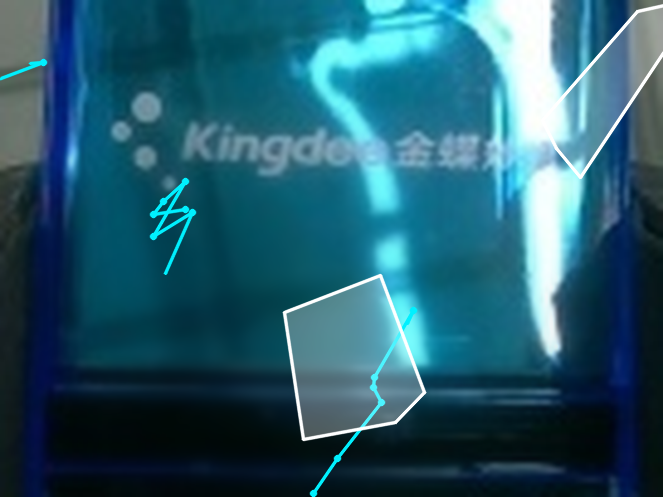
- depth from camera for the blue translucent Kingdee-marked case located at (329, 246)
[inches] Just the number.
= 3.5
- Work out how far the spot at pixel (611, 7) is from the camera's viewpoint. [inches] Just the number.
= 3.7
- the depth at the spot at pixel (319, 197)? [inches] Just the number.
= 3.5
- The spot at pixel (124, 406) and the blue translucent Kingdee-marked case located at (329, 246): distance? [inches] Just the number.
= 0.9
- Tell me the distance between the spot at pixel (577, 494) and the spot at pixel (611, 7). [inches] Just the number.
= 1.6
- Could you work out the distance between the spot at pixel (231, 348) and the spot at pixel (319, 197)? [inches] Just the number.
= 0.6
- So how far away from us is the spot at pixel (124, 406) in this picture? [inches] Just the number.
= 3.4
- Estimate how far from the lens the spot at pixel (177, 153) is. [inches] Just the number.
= 3.5
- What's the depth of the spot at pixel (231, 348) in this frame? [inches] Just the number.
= 3.5
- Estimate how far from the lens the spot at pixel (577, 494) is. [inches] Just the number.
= 3.5
